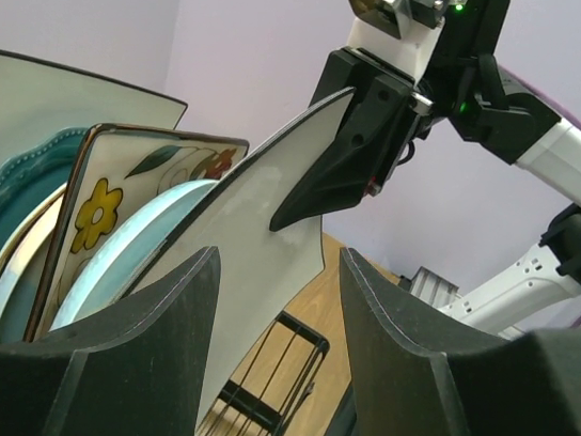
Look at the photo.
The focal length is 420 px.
[request] The flower-print square plate located at 127,165 is on the left or the right of the end effector?
[reply] The flower-print square plate located at 127,165? left.
[request] How far past the fingertips, in the pointing direction, is the teal scalloped plate located at 28,178? Use inches.
[reply] Around 4in forward.
[request] By how much, and which way, is the pale blue round plate located at 113,267 off to the side of the gripper? Use inches.
[reply] Probably 4in left.
[request] What's the approach distance from the fingertips to the flower-print square plate located at 127,165? Use inches.
[reply] About 4in along the axis.
[request] lateral delta fingertips to the teal scalloped plate located at 28,178
Use inches.
[reply] Approximately 7in left.
